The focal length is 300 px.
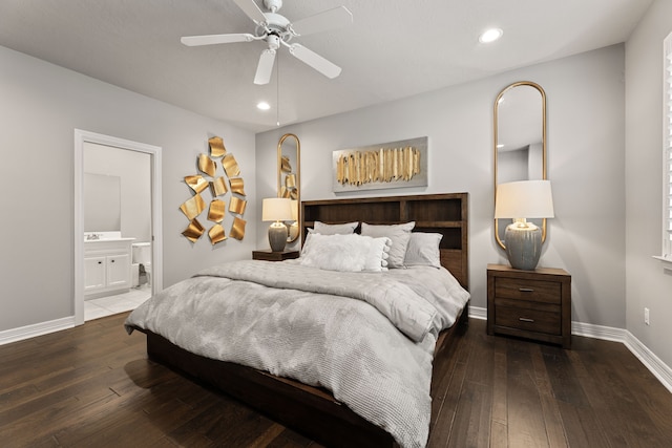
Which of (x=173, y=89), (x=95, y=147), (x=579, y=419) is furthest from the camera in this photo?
(x=95, y=147)

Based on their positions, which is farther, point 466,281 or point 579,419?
point 466,281

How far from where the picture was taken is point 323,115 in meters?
4.37

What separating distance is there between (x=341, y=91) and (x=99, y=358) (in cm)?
351

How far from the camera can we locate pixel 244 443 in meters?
1.44

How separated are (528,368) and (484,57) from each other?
2.72m

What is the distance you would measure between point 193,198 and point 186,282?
2.13 m

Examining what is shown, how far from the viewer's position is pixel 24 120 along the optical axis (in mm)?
2797

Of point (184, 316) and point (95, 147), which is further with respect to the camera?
point (95, 147)

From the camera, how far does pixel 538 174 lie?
9.70ft

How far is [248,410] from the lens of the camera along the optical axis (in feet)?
5.61

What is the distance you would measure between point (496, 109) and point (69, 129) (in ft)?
14.6

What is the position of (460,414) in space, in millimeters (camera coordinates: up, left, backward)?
(-1053, -686, -1640)

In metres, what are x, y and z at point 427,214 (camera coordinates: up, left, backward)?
(0.12, -1.13, -3.65)

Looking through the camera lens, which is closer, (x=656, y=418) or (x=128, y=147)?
(x=656, y=418)

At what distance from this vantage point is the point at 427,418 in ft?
4.34

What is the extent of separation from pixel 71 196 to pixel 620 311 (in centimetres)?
541

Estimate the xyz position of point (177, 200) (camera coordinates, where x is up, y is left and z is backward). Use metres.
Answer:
(0.31, 2.14, -4.03)

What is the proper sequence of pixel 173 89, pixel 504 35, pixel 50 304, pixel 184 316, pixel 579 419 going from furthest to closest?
1. pixel 173 89
2. pixel 50 304
3. pixel 504 35
4. pixel 184 316
5. pixel 579 419

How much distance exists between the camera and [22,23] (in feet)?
7.68

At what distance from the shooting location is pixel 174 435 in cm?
149

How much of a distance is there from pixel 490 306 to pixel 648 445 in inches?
55.2

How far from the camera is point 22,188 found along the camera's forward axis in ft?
9.14
